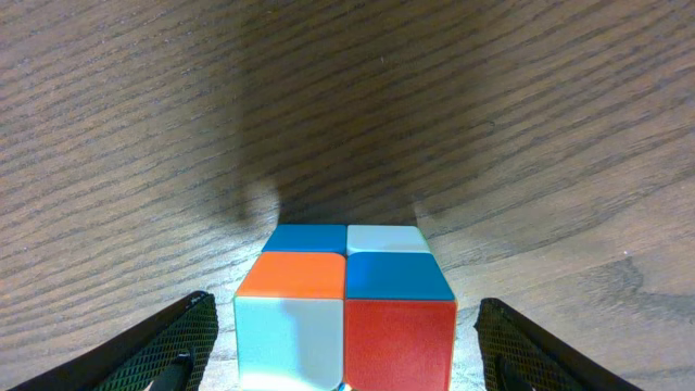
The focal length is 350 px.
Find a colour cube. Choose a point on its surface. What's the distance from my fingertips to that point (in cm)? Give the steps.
Where the fingertips would meet: at (343, 323), depth: about 9.5 cm
Colour cube: at (345, 322), depth: about 7.5 cm
Ahead = object depth - fingertip depth = 7.5 - 9.5 = -2.0 cm
Right of the fingertips: about 0.1 cm
Down from the fingertips: about -0.8 cm
Straight-line distance = sqrt(ahead^2 + right^2 + down^2) = sqrt((-2.0)^2 + 0.1^2 + (-0.8)^2) = 2.2 cm
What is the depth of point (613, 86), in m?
0.111
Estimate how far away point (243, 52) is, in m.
0.112
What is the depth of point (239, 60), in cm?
11.3
